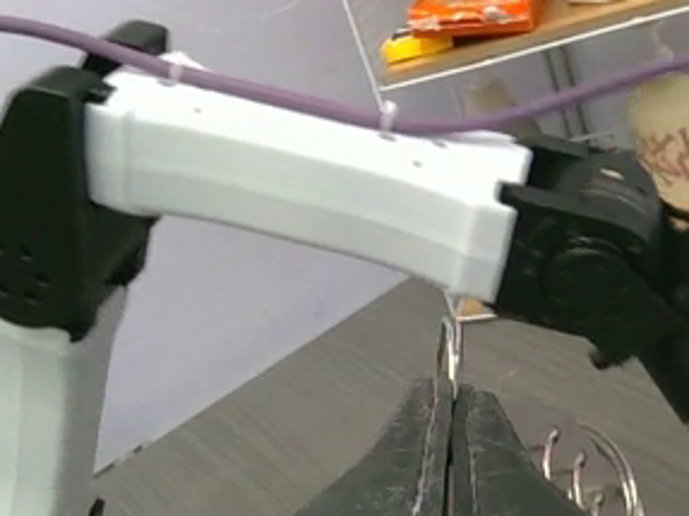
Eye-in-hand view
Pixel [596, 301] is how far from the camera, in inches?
Around 14.4 inches.

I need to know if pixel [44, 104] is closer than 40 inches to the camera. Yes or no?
Yes.

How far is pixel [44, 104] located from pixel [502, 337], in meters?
Around 0.541 meters.

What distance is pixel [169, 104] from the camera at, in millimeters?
Around 390 millimeters.

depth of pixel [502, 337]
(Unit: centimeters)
Around 83.6 centimeters.

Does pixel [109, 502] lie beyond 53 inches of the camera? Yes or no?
No.

